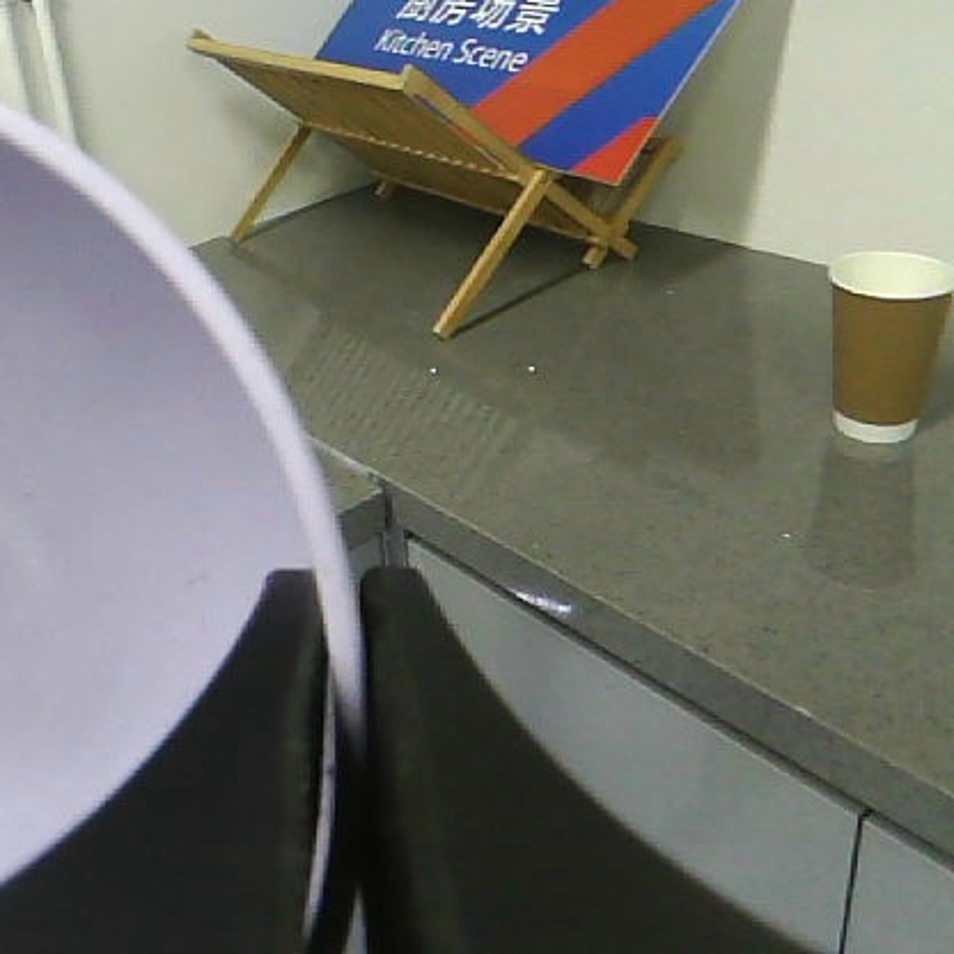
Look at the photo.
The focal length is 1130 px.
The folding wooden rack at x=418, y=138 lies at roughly 46.4 inches from the camera.
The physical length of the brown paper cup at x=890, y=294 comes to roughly 5.8 inches.
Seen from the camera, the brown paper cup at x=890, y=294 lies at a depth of 32.2 inches.
